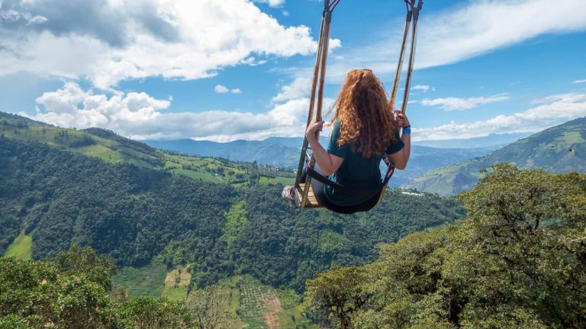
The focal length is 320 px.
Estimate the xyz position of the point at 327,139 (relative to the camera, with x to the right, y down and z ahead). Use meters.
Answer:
(0.34, -0.25, 3.09)

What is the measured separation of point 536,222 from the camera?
48.5 feet

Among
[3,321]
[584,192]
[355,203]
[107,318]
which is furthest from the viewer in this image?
[584,192]

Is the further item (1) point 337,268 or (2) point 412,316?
(1) point 337,268

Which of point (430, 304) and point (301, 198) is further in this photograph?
point (430, 304)

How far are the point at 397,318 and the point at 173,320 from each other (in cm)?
1083

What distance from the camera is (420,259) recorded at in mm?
18938

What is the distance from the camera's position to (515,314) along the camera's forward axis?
451 inches

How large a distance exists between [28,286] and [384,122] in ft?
62.0

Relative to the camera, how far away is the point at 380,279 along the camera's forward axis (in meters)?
20.6

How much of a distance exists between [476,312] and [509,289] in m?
1.62

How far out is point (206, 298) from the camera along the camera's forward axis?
178 feet

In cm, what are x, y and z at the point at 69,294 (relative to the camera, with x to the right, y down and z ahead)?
(-831, 483, 1180)

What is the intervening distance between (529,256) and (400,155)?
1397cm

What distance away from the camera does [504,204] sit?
14.7 meters

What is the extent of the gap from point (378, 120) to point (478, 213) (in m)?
14.8

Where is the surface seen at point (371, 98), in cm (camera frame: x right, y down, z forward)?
(75, -62, 302)

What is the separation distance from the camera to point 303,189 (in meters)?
4.21

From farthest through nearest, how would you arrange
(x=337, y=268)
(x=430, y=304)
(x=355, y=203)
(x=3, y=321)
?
1. (x=337, y=268)
2. (x=430, y=304)
3. (x=3, y=321)
4. (x=355, y=203)

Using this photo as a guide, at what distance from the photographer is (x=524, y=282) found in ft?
43.6

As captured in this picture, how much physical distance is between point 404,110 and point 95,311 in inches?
526

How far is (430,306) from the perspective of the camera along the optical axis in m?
14.3

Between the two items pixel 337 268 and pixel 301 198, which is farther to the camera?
pixel 337 268
